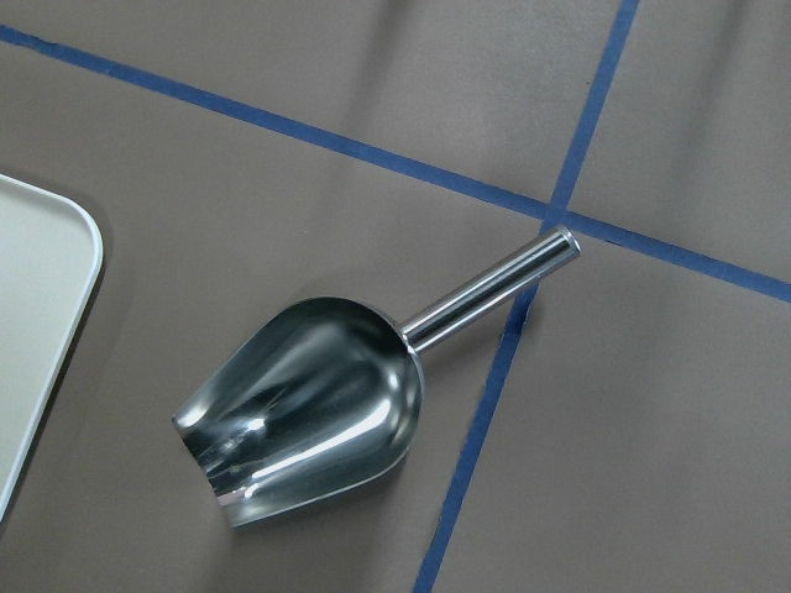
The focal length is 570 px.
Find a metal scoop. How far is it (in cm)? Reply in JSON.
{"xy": [309, 413], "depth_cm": 31.3}
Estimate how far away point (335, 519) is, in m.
0.326
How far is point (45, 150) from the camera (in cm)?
35.5
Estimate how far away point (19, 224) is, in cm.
35.0
